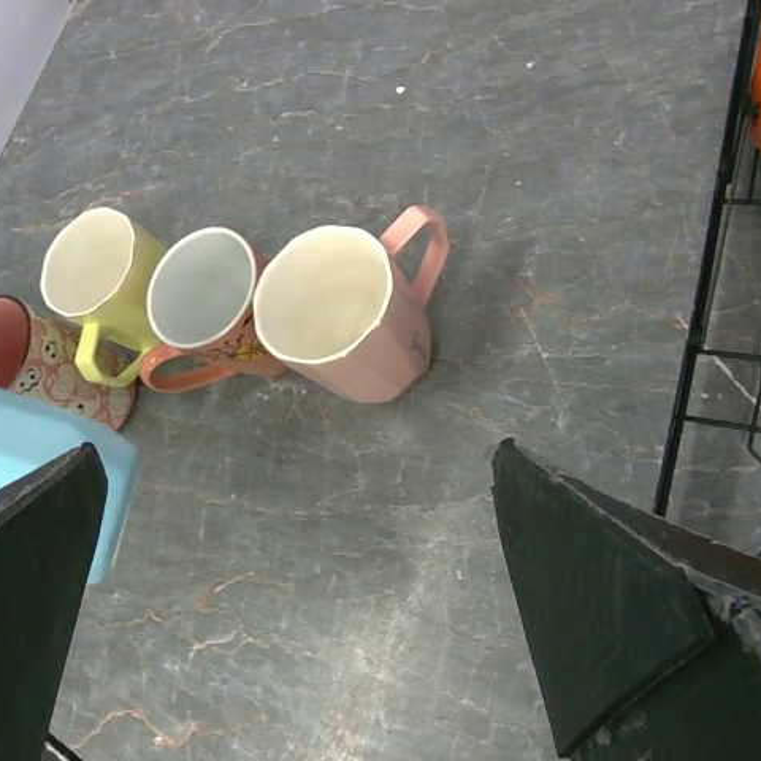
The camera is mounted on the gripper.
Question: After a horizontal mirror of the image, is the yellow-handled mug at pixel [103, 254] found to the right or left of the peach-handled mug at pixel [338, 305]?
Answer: right

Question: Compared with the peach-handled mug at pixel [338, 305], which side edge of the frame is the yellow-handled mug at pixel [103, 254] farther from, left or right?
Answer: right

